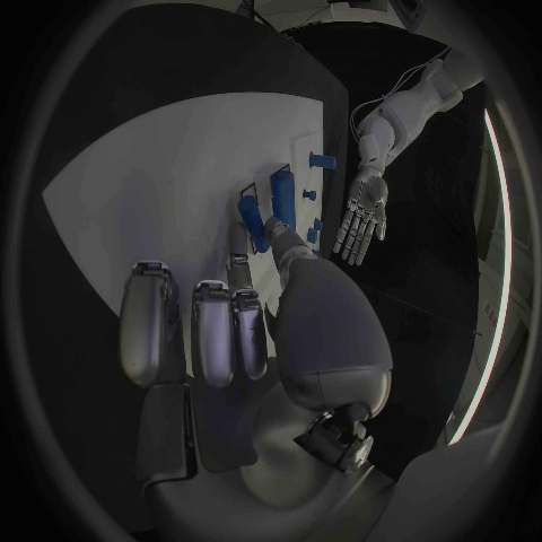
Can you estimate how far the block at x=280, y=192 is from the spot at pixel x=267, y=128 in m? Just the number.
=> 0.065
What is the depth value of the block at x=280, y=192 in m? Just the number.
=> 0.151
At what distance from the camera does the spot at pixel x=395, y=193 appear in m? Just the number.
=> 0.528
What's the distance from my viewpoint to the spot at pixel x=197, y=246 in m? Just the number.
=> 0.118
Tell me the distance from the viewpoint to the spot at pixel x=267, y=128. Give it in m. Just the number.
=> 0.143
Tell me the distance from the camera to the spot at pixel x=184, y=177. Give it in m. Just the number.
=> 0.093
